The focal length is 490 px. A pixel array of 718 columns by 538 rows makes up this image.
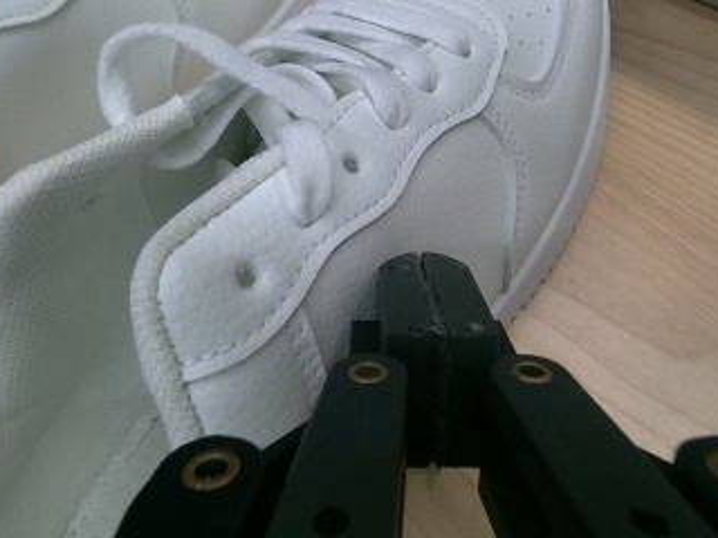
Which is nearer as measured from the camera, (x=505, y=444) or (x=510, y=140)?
(x=505, y=444)

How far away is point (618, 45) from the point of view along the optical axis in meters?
0.183

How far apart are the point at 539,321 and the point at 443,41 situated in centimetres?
9.1

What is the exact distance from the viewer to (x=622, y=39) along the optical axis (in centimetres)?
18.3

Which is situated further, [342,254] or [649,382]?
[649,382]

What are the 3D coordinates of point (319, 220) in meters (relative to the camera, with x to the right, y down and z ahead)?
(-0.007, -0.009, 0.093)

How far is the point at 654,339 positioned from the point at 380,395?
0.120m

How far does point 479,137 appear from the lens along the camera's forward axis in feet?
0.392

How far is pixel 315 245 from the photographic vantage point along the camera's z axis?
3.64 inches

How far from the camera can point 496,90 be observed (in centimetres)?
12.3

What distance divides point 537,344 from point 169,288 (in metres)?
0.118

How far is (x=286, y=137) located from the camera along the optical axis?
0.305 ft

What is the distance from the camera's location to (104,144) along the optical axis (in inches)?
3.46

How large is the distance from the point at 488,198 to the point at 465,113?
0.075 feet

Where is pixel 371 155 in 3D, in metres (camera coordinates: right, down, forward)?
(0.003, -0.023, 0.101)

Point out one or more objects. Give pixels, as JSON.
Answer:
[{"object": "laces", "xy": [243, 90]}]

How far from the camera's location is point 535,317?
0.520 feet

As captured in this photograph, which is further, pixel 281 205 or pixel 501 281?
pixel 501 281
